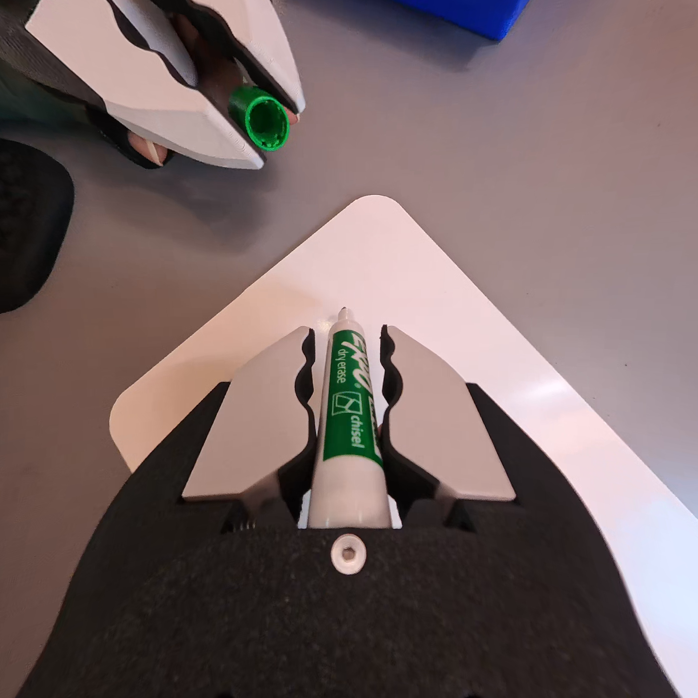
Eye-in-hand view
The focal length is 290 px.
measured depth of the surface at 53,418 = 194 millimetres
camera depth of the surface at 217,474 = 66 millimetres
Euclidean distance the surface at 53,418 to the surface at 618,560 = 337 millimetres
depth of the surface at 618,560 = 144 millimetres
